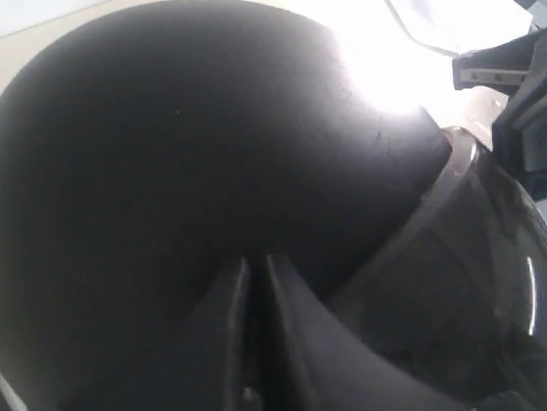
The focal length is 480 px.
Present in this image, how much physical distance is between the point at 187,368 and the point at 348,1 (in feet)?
3.435

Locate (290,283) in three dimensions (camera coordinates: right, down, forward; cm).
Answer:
(0.3, 1.6, 10.0)

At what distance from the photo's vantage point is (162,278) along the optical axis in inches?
4.86

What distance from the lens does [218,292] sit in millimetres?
96

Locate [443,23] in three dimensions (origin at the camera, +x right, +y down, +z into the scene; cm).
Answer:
(39.4, -42.2, 112.5)

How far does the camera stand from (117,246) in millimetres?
124

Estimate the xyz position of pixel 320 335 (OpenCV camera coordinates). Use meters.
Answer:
(0.008, 0.021, 0.081)

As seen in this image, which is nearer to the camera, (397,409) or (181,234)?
(397,409)

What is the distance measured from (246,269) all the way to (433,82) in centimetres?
93.5

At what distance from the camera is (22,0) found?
58.3cm

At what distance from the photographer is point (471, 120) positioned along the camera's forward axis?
0.930 metres

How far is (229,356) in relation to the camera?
0.238 feet

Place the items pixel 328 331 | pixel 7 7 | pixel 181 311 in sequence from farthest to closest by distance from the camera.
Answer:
pixel 7 7 > pixel 181 311 > pixel 328 331

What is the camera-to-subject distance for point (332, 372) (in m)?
0.068

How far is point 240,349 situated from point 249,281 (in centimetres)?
2.4

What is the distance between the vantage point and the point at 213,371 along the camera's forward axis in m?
0.067

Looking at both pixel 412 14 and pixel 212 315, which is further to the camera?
pixel 412 14

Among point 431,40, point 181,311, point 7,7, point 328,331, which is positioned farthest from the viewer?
point 431,40

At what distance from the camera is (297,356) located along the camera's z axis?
2.89 inches

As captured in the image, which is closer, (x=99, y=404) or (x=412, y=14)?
(x=99, y=404)

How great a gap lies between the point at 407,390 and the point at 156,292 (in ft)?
0.249
